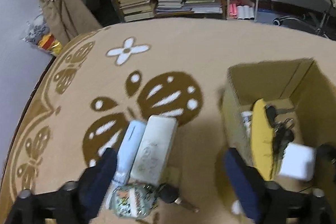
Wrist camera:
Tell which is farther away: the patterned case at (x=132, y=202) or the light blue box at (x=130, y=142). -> the light blue box
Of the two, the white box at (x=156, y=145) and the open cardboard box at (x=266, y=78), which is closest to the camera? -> the open cardboard box
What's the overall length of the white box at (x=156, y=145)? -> approx. 11.3 centimeters
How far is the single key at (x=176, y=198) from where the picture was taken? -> approx. 22.9 centimeters
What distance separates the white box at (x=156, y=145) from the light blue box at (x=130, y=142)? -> approx. 4.1 centimeters
